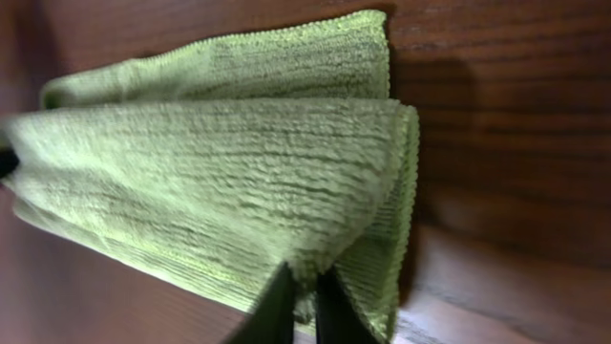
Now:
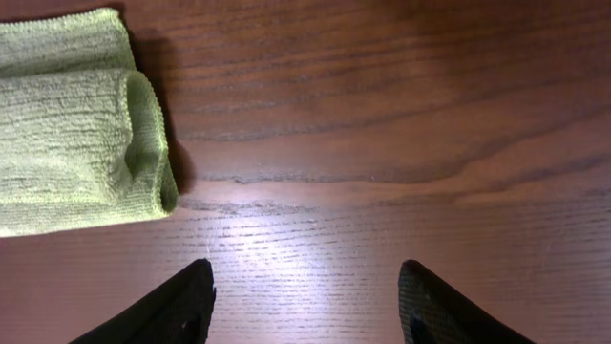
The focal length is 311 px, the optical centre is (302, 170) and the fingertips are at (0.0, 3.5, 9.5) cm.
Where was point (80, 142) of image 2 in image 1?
[297, 208]
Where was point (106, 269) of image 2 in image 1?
out of view
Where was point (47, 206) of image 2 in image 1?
[203, 278]
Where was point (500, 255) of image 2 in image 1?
out of view
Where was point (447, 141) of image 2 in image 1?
out of view
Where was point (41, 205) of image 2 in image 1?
[195, 275]
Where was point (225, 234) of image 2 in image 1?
out of view
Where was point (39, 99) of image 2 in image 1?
[258, 129]
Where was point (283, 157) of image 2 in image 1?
out of view
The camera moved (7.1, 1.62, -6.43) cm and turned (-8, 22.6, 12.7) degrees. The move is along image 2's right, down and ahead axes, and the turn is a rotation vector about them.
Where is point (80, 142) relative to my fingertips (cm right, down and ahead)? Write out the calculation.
Same point in image 1: (297, 208)
Lens distortion: small
Without the rotation = (297, 208) rotated by (8, -22.6, -12.7) degrees = (173, 180)
Shift in x = 173 - 80 = 93 px
Pixels from centre = 173 - 302 = -129 px
Depth = (focal length * move right - pixels from centre * move ahead) / shift = (311 * 7.1 - (-129) * (-6.43)) / 93 = (2208.1 - 829.47) / 93 = 1378.63 / 93 = 14.8 cm
Right of the camera = (x - centre x) * depth / focal length = (80 - 302) * 14.8 / 311 = -10.6 cm
Down from the camera = (y - centre y) * depth / focal length = (142 - 170) * 14.8 / 311 = -1.3 cm
Offset = (right, down, depth) - fingertips = (-10.6, -1.3, 14.8) - (0.0, 3.5, 9.5) = (-10.6, -4.8, 5.3) cm
Would the fingertips close on that exact spot? no
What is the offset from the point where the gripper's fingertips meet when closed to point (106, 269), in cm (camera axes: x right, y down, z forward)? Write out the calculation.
Same point in image 1: out of view, so can't triangulate
Estimated depth: about 21.9 cm
Right of the camera: about -14.0 cm
Down from the camera: about 7.1 cm
Offset = (right, down, depth) - fingertips = (-14.0, 7.1, 21.9) - (0.0, 3.5, 9.5) = (-14.0, 3.6, 12.4) cm
Would the fingertips close on that exact spot? no
